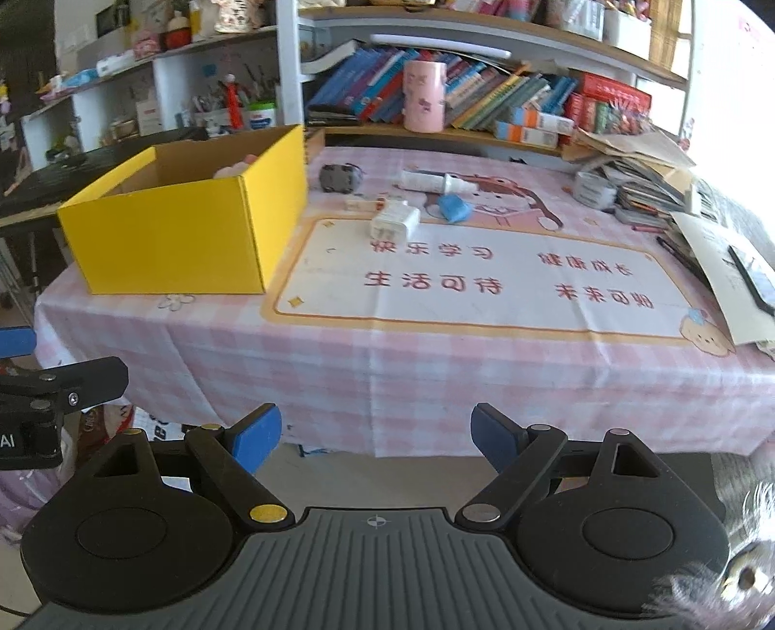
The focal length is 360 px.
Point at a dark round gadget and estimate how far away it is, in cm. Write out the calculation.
Pixel: (340, 178)
Endpoints: (318, 179), (362, 179)
Apparent size = 362 − 318 = 44 px
Actual size ≈ 6.4 cm
Distance from the camera = focal length × actual size / apparent size = 360 × 6.4 / 44 = 52.4 cm
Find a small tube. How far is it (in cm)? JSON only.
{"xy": [361, 205], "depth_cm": 45.6}
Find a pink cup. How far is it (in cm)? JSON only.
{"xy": [425, 95], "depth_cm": 62.9}
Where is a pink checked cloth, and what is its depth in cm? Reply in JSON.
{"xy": [436, 369], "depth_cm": 28.3}
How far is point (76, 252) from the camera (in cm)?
29.0
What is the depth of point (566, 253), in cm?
39.3
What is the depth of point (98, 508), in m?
0.047
